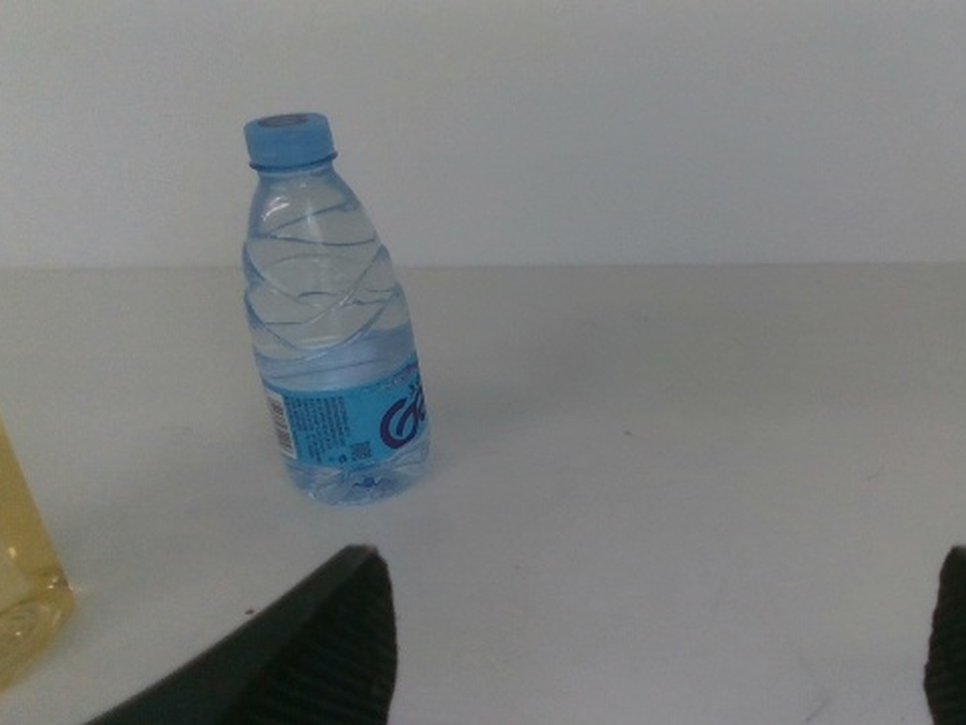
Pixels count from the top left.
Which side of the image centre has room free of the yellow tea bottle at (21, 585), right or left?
right
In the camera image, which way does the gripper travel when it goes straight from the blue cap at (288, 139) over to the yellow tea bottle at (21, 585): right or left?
left
